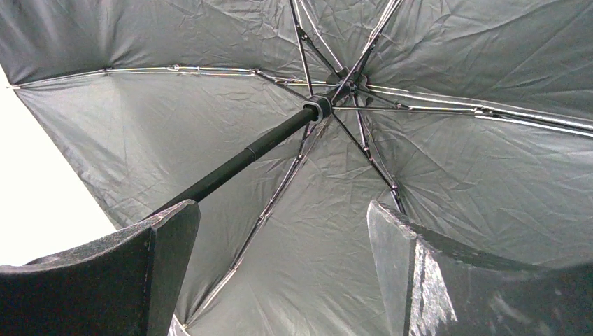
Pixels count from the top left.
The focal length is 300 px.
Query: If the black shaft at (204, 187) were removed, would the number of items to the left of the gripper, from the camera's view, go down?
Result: Yes
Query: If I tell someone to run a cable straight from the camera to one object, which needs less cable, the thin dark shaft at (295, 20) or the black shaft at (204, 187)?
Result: The black shaft
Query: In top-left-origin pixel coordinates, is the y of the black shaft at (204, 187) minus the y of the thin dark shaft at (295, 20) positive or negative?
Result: Positive
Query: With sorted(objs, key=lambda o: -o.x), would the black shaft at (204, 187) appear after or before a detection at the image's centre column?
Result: After
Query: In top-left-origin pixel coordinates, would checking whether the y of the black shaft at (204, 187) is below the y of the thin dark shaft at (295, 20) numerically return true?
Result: No
